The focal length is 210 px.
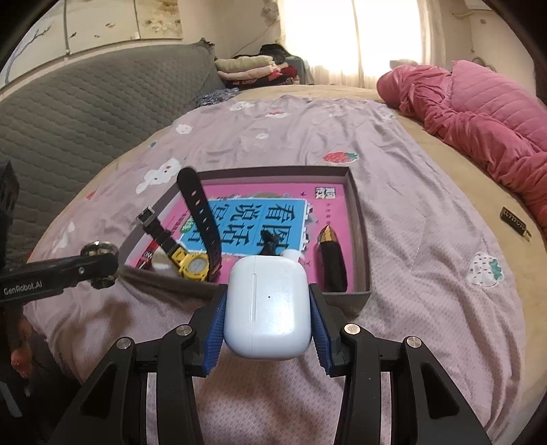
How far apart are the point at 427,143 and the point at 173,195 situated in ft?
2.224

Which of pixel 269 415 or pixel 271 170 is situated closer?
pixel 269 415

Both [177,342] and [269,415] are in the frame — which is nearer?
[177,342]

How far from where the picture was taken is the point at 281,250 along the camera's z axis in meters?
0.238

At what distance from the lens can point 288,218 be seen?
0.908 feet

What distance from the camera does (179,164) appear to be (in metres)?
0.483

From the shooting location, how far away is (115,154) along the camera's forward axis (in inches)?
26.41

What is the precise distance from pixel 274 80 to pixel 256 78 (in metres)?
0.164

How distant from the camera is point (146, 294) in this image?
0.733ft

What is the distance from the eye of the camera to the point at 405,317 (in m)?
0.154

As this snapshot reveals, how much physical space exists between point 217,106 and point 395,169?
35.52 inches

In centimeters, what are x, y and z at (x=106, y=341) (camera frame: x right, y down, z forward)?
(-19.6, 12.8, 17.1)

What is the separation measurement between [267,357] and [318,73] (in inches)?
113.83

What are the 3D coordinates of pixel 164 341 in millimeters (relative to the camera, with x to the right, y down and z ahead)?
(-40, 40, 66)

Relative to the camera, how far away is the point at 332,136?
0.479 m

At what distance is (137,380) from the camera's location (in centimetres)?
5.1

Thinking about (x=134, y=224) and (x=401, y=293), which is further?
(x=134, y=224)
